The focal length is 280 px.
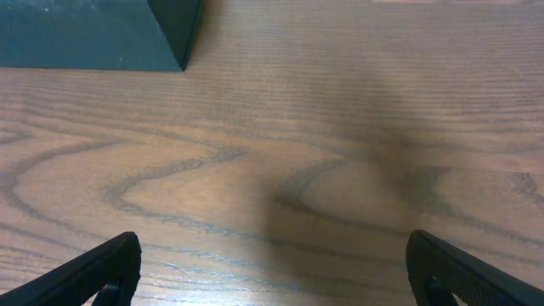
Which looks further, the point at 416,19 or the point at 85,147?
the point at 416,19

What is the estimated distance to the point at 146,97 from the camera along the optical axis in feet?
0.827

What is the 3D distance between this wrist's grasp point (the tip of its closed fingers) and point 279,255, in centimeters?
10.4

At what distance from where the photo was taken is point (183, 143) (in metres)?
0.231

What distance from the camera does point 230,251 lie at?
19.5 cm

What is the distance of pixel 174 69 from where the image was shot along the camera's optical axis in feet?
0.844

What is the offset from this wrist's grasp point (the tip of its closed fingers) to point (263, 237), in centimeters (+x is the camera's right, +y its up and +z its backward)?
(-0.4, -2.6, -10.2)

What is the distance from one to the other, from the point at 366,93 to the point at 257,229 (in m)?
0.147

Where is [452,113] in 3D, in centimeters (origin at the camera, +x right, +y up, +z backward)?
(15.1, 3.2, -22.6)

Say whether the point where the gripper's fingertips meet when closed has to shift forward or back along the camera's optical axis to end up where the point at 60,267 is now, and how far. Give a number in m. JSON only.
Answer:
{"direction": "back", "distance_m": 0.025}

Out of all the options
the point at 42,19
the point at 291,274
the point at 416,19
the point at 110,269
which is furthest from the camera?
the point at 416,19

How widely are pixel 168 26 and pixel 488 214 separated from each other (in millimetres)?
280

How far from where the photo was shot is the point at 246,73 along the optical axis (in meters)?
0.256

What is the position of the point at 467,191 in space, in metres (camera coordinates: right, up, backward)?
(0.145, -0.029, -0.200)

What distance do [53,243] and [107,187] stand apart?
2.10 inches

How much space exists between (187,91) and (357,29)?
0.571 feet

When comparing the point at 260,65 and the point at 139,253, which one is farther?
the point at 260,65

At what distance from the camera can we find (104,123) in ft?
0.799

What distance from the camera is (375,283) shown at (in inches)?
7.10

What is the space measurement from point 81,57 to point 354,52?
0.253m

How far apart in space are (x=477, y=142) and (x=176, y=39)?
10.30 inches

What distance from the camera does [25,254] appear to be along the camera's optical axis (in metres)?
0.203

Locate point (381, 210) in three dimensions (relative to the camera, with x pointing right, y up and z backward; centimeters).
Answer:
(8.1, -4.2, -19.9)

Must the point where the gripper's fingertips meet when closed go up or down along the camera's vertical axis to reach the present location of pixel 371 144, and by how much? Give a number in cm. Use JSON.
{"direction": "up", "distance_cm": 4.0}

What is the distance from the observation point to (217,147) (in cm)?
22.7

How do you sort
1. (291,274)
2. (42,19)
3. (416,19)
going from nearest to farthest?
1. (291,274)
2. (42,19)
3. (416,19)

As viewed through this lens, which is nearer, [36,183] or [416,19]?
[36,183]
